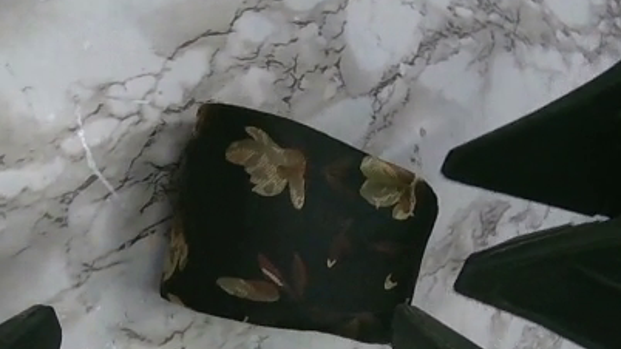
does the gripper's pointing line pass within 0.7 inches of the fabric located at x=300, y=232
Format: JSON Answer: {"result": false}
